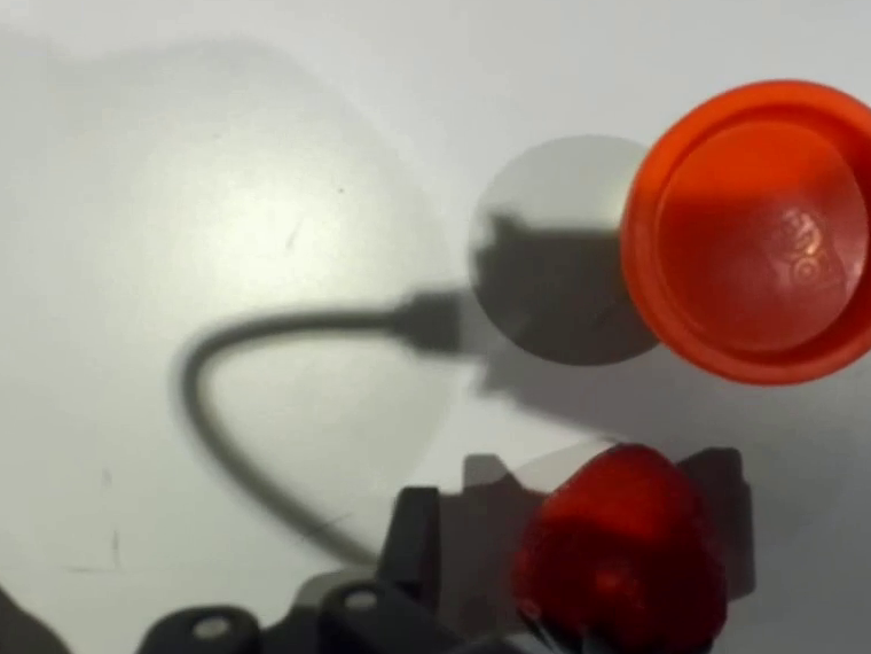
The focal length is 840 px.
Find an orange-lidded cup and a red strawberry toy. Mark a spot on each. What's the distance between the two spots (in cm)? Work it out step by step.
Orange-lidded cup: at (774, 235), depth ≈ 14.6 cm
Red strawberry toy: at (622, 555), depth ≈ 16.7 cm
Offset in the image plane ≈ 6.4 cm
Depth offset = 16.7 - 14.6 = 2.1 cm
Distance = sqrt(offset in the image plane^2 + depth offset^2) = sqrt(6.4^2 + 2.1^2) = 6.7 cm
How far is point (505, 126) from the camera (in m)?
0.190
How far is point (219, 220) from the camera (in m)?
0.191
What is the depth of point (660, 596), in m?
0.165
